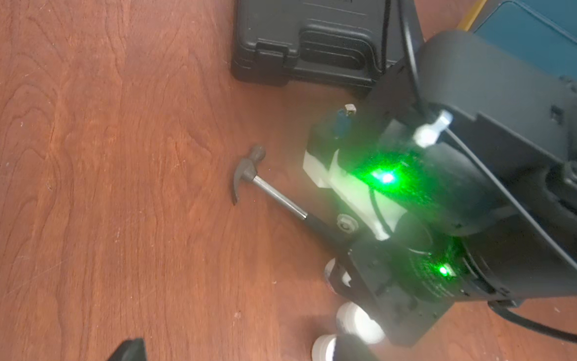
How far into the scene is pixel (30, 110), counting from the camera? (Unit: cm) 31.6
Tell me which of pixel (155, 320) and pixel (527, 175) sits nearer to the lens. pixel (527, 175)
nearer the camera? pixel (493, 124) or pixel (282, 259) pixel (493, 124)
